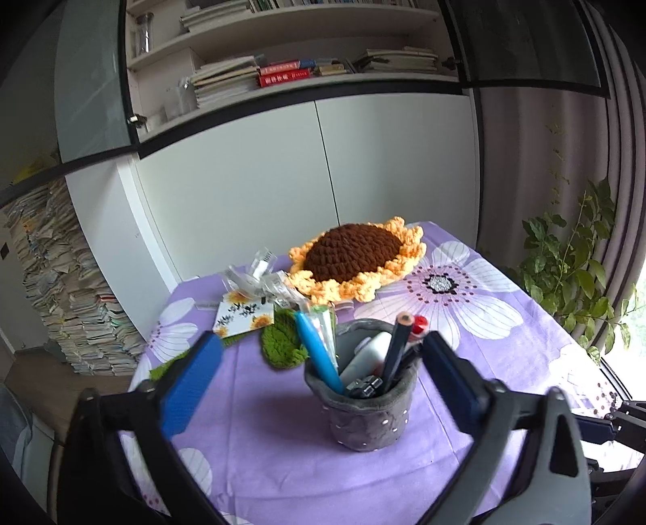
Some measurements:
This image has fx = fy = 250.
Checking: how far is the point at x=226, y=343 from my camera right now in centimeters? 29.3 cm
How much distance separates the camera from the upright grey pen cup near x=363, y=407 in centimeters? 11.7 cm
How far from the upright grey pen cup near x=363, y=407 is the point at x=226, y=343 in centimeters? 23.2 cm
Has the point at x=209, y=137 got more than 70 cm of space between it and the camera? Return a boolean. false
